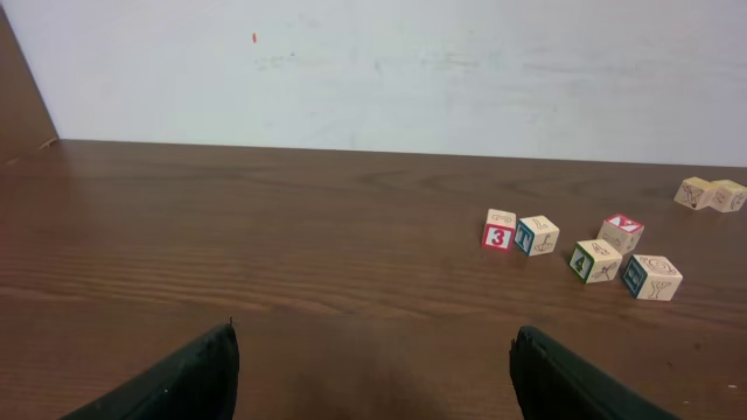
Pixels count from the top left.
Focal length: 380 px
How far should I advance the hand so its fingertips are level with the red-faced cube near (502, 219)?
about 28.2 cm
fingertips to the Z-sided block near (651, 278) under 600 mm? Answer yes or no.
yes
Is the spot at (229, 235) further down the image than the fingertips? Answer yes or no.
no
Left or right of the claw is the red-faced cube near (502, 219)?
right
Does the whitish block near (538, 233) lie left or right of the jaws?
right
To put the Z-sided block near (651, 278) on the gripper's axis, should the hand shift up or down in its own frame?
down
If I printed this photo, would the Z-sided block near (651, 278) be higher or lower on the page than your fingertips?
higher
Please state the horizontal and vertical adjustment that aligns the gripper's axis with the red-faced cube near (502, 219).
right by 13.2 cm / down by 11.1 cm
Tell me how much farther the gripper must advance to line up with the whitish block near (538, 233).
about 25.8 cm
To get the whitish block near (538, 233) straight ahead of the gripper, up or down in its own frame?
down
